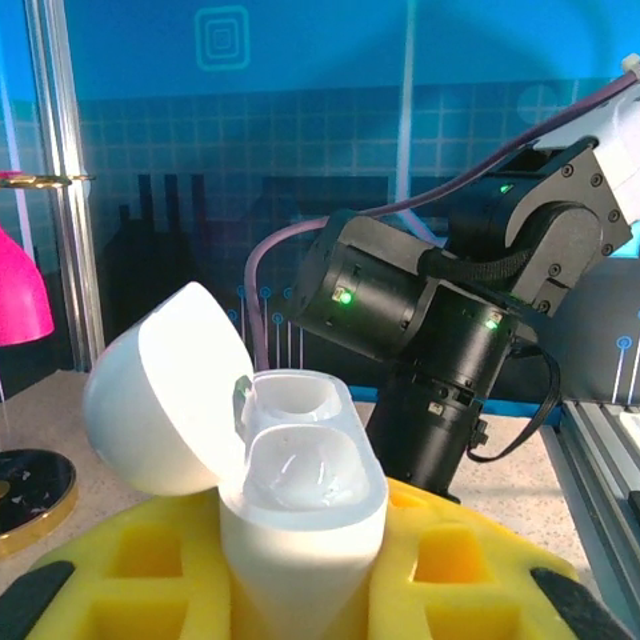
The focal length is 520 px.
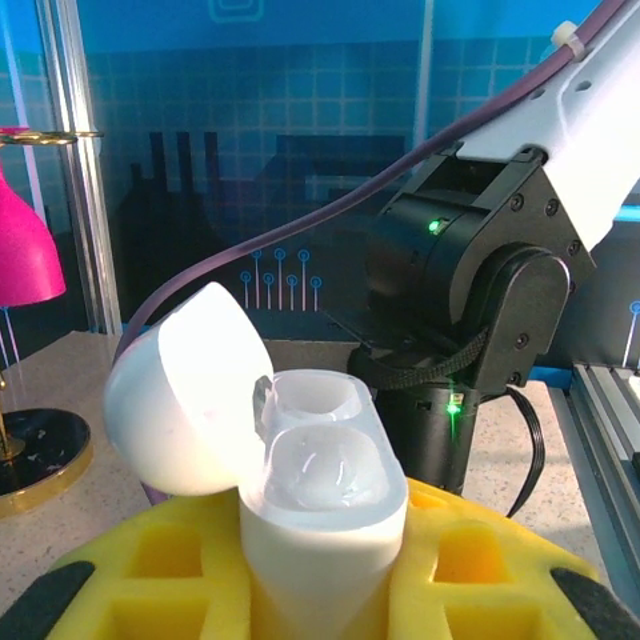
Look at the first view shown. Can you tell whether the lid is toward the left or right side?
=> left
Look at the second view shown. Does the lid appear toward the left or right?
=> left
